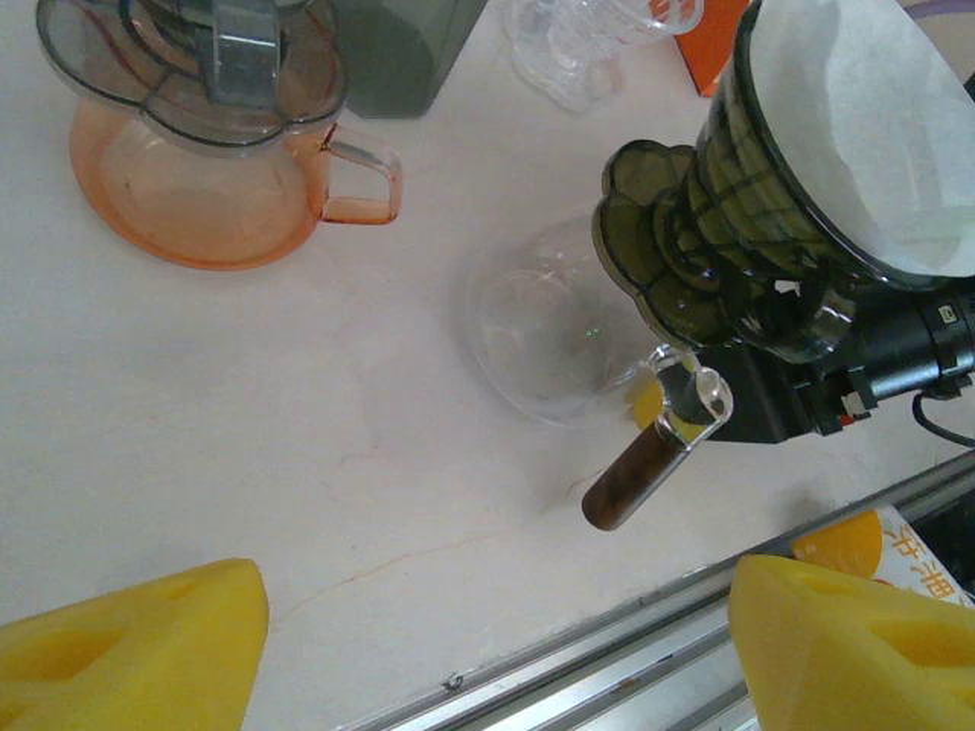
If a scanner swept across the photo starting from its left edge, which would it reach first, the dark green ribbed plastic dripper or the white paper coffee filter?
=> The dark green ribbed plastic dripper
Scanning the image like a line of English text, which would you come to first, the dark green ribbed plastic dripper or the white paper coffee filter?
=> The dark green ribbed plastic dripper
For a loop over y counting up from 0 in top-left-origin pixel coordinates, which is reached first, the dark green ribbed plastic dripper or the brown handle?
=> The dark green ribbed plastic dripper
